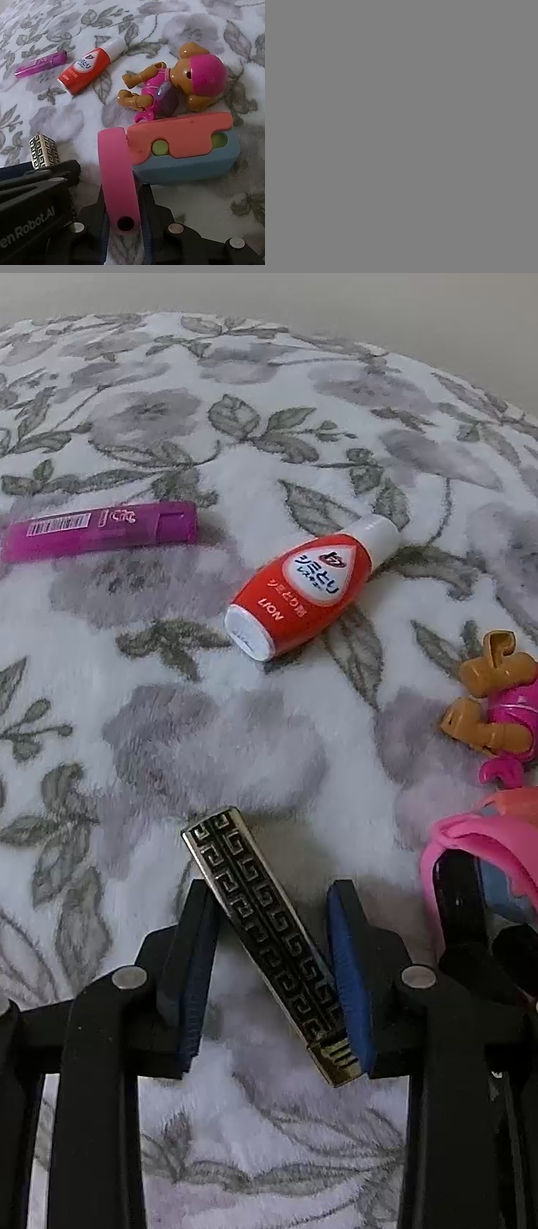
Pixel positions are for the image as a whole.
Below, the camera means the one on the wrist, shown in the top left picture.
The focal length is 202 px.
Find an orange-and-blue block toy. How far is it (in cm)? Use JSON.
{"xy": [182, 152], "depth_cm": 11.5}
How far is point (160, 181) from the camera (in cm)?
12.5
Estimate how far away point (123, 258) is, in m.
0.116
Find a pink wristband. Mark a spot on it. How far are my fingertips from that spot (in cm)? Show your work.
Where the fingertips would meet: pixel (124, 192), depth ≈ 12.9 cm
Pink wristband: pixel (118, 181), depth ≈ 9.4 cm
Forward = object depth − fingertip depth = 9.4 − 12.9 = -3.5 cm
Right of the fingertips ≈ -0.3 cm
Down from the fingertips ≈ -1.5 cm
Total distance = √(forward² + right² + down²) = √((-3.5)² + (-0.3)² + (-1.5)²) = 3.8 cm
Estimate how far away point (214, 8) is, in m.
0.193
